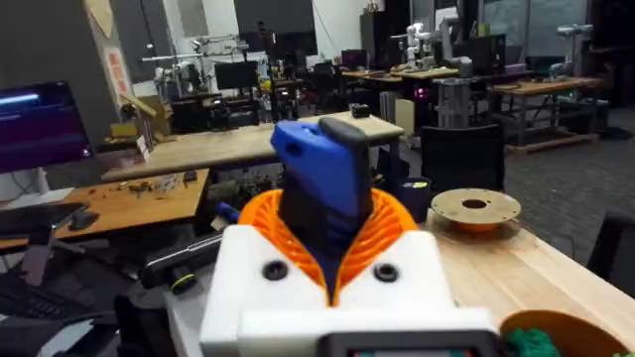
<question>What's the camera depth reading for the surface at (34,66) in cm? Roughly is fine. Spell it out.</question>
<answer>Two hundred seventy-four centimetres.</answer>
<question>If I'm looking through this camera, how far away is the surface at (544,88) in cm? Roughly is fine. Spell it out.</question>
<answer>Three hundred eighty-two centimetres.</answer>
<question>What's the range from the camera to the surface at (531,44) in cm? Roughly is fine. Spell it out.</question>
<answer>Five hundred four centimetres.</answer>
